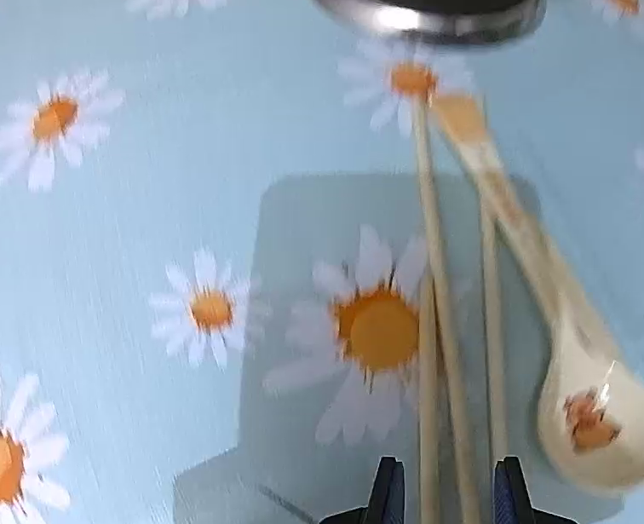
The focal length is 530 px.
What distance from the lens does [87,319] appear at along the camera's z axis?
161mm

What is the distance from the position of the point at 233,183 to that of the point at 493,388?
0.360 feet

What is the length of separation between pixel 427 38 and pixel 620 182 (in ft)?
0.330

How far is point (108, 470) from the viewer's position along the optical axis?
0.141 meters

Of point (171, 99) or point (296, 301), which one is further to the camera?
point (171, 99)

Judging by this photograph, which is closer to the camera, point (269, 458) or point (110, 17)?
point (269, 458)

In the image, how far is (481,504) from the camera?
0.135m

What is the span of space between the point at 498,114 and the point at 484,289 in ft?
0.252

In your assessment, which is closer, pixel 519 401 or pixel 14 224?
pixel 519 401

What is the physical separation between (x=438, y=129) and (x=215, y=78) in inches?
3.58

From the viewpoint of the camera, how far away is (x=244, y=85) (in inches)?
7.88

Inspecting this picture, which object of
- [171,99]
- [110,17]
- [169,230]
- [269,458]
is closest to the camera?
[269,458]

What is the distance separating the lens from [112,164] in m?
0.186

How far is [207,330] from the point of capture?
15.9 centimetres

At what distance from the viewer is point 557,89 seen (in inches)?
8.01

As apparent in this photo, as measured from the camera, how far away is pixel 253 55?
0.680 ft

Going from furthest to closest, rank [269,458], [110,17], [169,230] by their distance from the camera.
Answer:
[110,17], [169,230], [269,458]

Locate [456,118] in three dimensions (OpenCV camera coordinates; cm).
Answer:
(4.6, -5.4, 18.3)

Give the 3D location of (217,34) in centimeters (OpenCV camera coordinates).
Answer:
(-5.0, -9.9, 21.4)

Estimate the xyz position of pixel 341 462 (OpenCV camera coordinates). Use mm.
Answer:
(4, 56, 142)

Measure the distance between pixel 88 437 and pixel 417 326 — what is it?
10.9cm

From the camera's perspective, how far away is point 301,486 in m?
0.139

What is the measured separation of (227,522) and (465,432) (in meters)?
0.075
